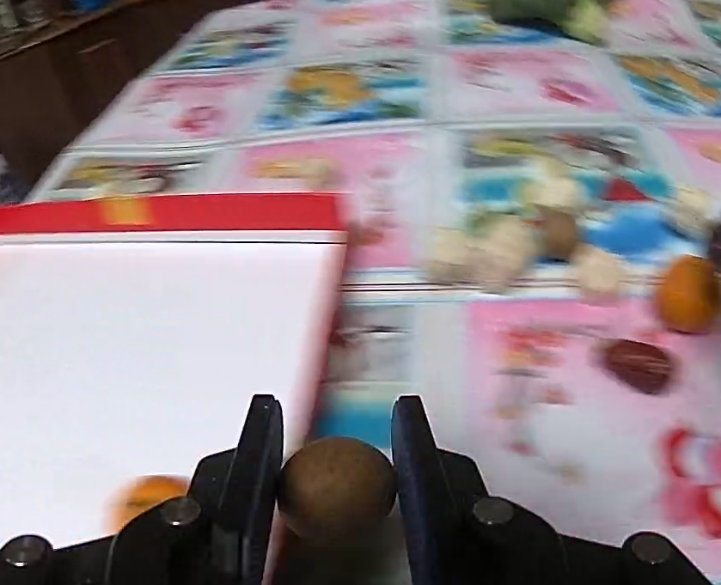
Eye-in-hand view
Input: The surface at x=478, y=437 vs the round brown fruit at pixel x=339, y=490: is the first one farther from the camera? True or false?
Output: true
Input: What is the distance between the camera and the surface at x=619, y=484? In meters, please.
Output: 0.155 m
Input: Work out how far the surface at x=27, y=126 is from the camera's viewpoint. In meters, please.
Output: 1.350 m
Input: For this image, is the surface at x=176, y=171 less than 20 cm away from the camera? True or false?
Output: false
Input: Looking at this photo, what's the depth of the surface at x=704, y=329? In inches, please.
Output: 7.6 in
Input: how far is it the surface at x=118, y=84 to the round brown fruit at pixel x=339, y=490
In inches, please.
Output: 61.6 in
